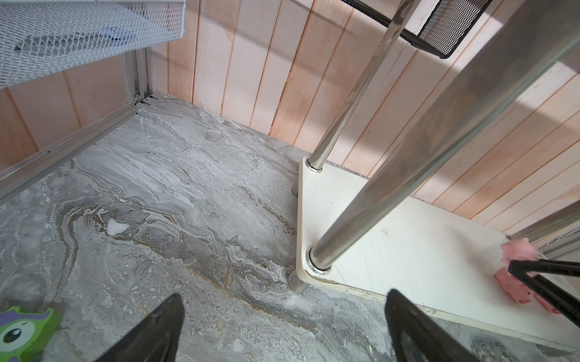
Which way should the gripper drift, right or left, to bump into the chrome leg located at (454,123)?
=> right
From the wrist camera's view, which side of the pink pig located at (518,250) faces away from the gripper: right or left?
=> right
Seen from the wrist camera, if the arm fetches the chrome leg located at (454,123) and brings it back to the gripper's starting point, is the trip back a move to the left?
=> yes
